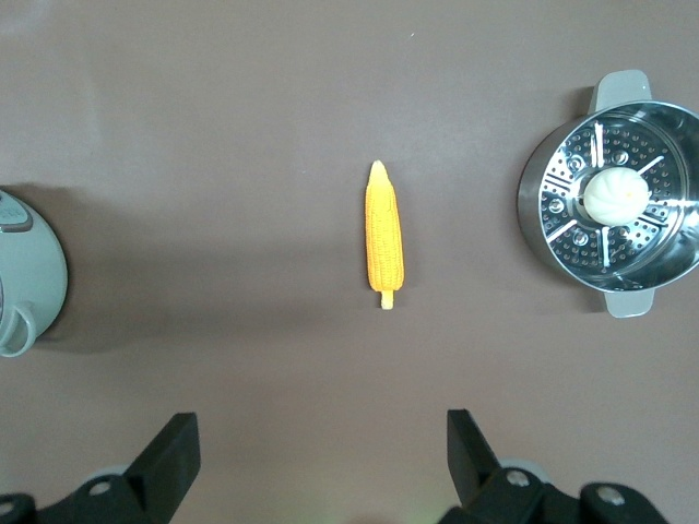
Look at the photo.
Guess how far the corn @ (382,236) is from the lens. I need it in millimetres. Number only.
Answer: 576
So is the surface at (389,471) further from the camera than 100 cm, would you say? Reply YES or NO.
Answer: NO
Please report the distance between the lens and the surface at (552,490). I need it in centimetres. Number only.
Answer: 10.5
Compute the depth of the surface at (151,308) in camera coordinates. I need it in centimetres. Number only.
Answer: 65.2
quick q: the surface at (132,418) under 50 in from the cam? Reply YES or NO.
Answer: YES
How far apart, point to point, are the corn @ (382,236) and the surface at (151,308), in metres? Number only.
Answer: 0.376
